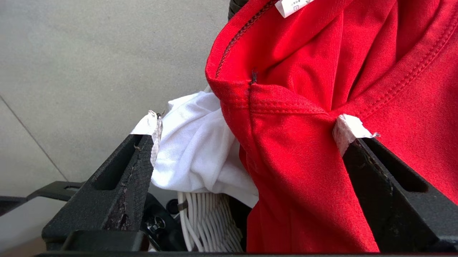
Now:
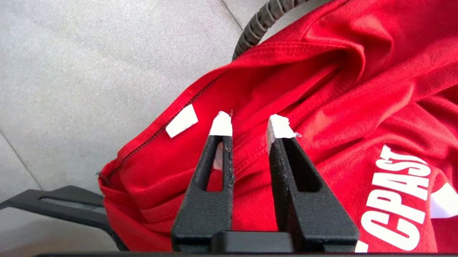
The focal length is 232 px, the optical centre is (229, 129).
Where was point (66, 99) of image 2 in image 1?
[84, 97]
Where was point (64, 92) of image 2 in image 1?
[81, 91]
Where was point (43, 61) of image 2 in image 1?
[60, 63]
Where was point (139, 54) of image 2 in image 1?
[148, 46]
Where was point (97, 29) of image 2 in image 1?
[106, 26]
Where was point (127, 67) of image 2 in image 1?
[137, 60]
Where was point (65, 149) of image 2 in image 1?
[87, 145]
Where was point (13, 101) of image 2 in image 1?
[37, 104]
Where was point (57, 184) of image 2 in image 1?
[83, 179]
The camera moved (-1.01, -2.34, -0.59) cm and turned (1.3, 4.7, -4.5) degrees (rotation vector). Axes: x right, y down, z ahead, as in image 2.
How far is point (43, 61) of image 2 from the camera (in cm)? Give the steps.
Same point in image 1: (60, 63)
Lens distortion: small
Corrected for the turn = (60, 63) rotated by (-1.3, -4.7, 4.5) degrees = (36, 50)
Shift in y = 50 - 61 = -11 px
Pixels from centre = 50 - 129 = -79 px
Depth = (focal length * move down - pixels from centre * move ahead) / shift = (232 * (-2.34) - (-79) * (-0.59)) / (-11) = (-542.88 - 46.61) / (-11) = -589.49 / (-11) = 53.6 cm
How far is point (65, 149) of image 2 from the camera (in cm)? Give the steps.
Same point in image 1: (87, 145)
Lens distortion: small
Corrected for the turn = (87, 145) rotated by (-1.3, -4.7, 4.5) degrees = (58, 139)
Shift in y = 139 - 149 = -10 px
Pixels from centre = 139 - 129 = 10 px
Depth = (focal length * move down - pixels from centre * move ahead) / shift = (232 * (-2.34) - 10 * (-0.59)) / (-10) = (-542.88 - (-5.9)) / (-10) = -536.98 / (-10) = 53.7 cm
